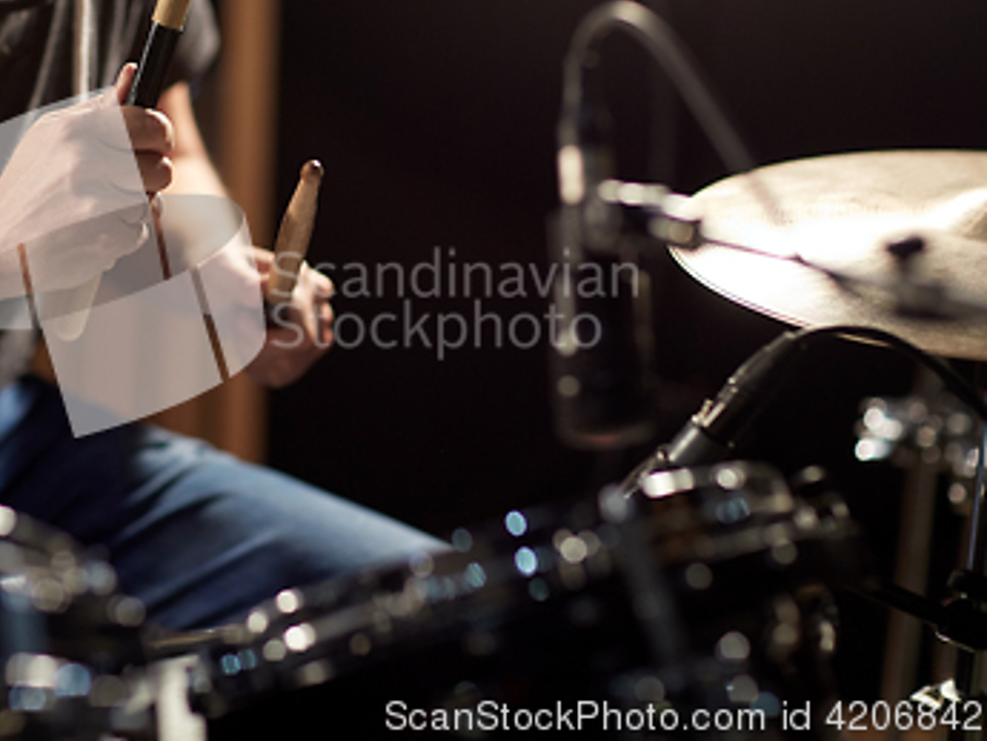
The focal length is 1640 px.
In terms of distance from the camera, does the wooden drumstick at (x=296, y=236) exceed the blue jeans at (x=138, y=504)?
No.

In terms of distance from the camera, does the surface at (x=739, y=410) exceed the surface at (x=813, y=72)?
No.

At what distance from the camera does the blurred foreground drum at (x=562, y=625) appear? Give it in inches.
The distance from the camera to the blurred foreground drum at (x=562, y=625) comes out to 29.4 inches.

